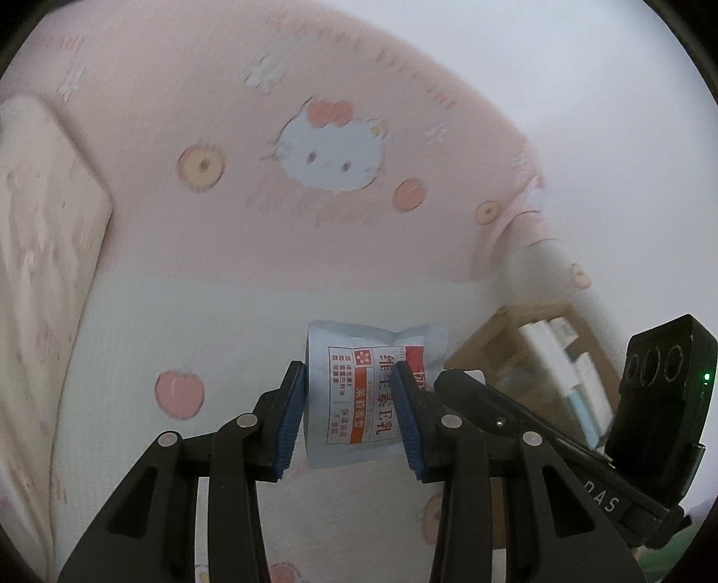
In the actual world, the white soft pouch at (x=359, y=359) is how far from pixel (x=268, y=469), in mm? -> Around 73 millimeters, point to point.
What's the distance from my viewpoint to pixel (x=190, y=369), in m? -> Roughly 0.259 meters from the viewpoint.
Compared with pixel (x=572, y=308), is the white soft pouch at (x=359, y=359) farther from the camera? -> no
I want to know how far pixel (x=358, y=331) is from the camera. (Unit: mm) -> It's 131 millimeters away.
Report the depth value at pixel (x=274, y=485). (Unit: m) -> The depth is 0.219 meters.
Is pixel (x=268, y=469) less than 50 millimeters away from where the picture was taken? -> no
